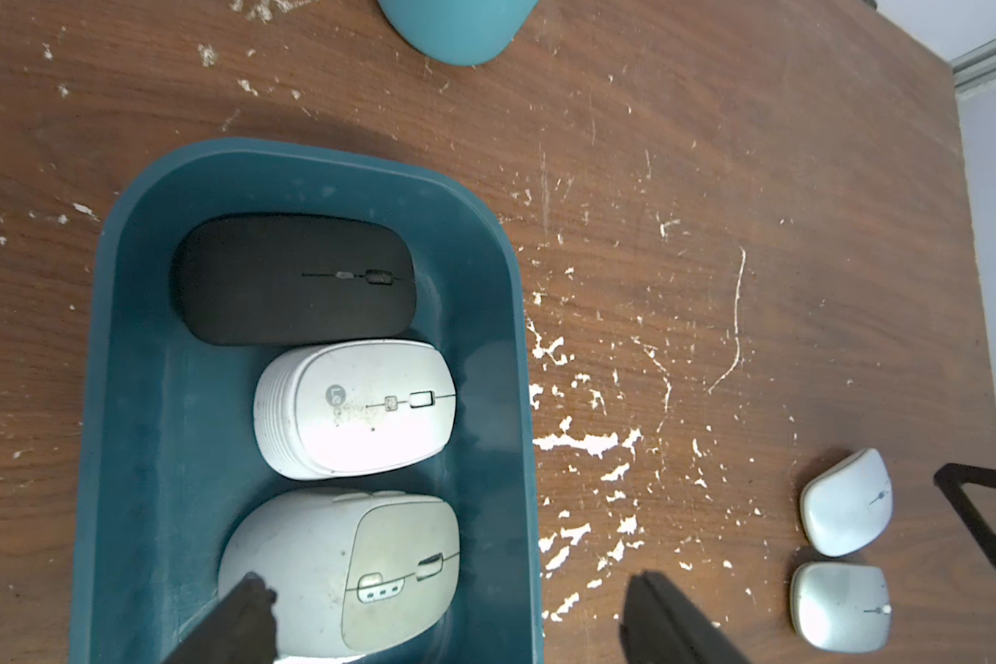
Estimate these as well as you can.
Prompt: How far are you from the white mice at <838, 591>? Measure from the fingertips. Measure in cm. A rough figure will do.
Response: About 41 cm

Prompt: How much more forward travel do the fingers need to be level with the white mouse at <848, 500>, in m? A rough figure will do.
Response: About 0.22 m

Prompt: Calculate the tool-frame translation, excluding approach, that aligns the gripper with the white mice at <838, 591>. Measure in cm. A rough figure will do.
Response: 29 cm to the right, then 24 cm down

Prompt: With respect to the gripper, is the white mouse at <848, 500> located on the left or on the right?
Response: Right

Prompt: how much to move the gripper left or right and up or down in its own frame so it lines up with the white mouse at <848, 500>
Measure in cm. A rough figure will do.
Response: 31 cm to the right, then 20 cm down

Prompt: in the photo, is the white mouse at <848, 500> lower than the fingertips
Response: No

